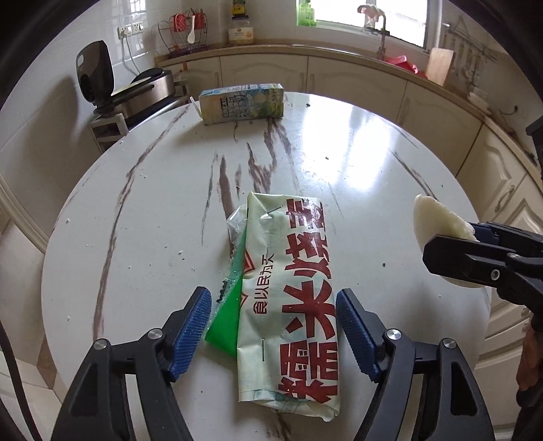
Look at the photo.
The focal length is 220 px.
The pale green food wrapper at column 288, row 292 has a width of 5.1 cm.
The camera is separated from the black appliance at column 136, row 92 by 58.6 cm.
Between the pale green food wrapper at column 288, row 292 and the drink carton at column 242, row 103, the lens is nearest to the pale green food wrapper.
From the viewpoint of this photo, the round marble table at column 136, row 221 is 19.2 cm away.
